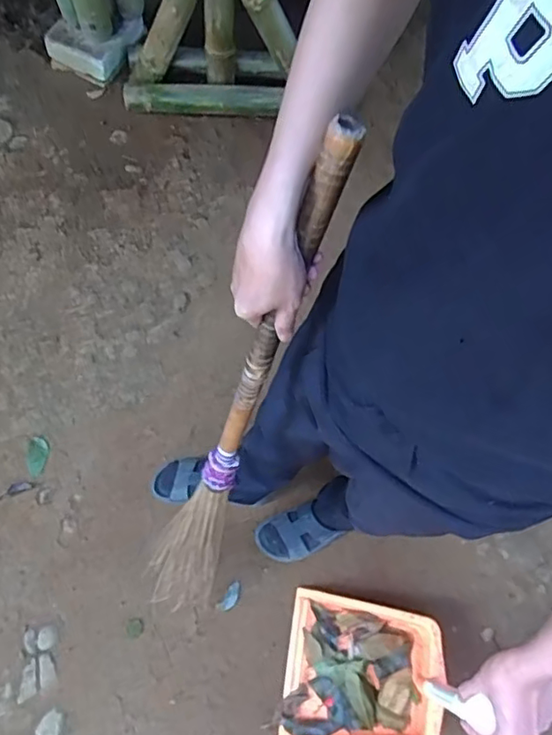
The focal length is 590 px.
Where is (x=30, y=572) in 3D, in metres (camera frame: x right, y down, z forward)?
(-0.558, 0.466, 1.330)

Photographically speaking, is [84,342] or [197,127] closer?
[84,342]

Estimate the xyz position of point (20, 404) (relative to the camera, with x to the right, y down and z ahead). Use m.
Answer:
(-0.635, 0.091, 1.457)

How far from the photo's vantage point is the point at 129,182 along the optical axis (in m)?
1.736

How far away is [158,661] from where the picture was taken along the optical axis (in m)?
1.268

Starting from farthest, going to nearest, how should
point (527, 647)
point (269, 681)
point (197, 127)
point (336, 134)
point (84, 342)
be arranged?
1. point (197, 127)
2. point (84, 342)
3. point (269, 681)
4. point (527, 647)
5. point (336, 134)

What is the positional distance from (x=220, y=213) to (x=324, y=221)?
1.269m

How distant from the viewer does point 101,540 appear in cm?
134.7

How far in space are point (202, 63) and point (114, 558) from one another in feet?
4.932

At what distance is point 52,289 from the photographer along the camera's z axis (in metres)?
1.574

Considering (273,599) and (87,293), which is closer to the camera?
(273,599)

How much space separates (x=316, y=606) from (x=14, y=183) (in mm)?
1434

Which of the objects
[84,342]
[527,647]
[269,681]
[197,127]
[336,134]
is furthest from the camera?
[197,127]

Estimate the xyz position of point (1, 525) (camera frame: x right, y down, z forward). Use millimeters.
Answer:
(-642, 370, 1368)

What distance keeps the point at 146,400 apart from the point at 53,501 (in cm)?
31.9

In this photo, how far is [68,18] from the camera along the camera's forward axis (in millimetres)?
1754

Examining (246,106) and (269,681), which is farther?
(246,106)

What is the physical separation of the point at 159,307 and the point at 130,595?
72.5 cm

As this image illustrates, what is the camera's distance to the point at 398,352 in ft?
1.384

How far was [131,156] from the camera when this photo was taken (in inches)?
70.57

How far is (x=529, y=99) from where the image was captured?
24.6cm

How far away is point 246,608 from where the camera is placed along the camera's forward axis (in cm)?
131.1

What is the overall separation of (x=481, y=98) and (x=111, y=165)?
5.507ft
